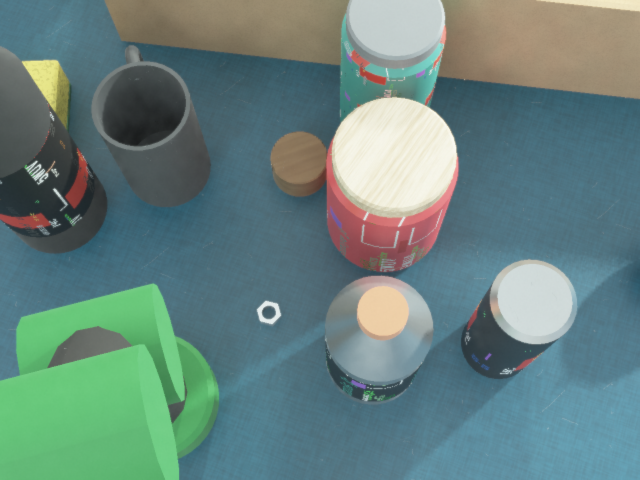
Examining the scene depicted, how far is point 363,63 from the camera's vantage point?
0.59 meters

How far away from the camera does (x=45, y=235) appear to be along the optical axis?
64.5 centimetres

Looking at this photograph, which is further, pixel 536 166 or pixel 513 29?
pixel 536 166

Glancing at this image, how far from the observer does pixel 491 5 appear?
0.63 meters

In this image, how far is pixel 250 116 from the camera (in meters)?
0.72

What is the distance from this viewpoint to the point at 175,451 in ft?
1.36

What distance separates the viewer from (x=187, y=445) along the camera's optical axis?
0.61 meters

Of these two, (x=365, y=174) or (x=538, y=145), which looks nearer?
(x=365, y=174)

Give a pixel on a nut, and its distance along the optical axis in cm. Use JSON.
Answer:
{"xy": [265, 307], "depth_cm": 66.5}

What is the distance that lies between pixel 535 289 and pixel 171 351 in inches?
8.67

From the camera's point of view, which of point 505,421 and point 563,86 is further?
point 563,86

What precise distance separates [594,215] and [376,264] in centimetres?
18.1

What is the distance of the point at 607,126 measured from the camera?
0.71 metres

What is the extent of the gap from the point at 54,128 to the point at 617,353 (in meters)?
0.43

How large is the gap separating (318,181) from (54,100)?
8.46 inches

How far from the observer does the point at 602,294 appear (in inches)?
26.40

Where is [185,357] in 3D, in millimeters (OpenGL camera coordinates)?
(-95, -83, -624)

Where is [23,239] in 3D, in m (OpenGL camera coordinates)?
(-0.225, 0.000, -0.668)

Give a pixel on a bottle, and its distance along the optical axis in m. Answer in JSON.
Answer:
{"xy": [376, 338], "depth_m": 0.523}
